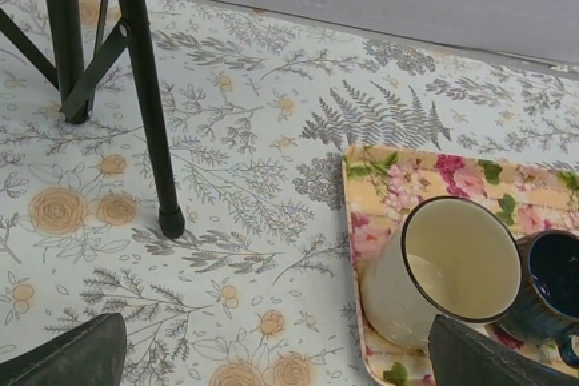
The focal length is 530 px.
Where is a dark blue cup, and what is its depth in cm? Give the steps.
Pixel: (567, 290)
Opposite edges: (553, 339), (578, 237)
Apparent span = √((578 - 553)² + (339 - 237)²) = 105 px
Physical span ≈ 8.3 cm
Distance = focal length · physical span / apparent span = 530 · 8.3 / 105 = 41.9 cm
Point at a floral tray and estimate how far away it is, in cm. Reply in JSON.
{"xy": [387, 180], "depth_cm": 46.3}
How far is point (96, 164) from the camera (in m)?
0.401
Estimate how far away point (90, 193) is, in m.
0.390
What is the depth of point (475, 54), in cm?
58.4
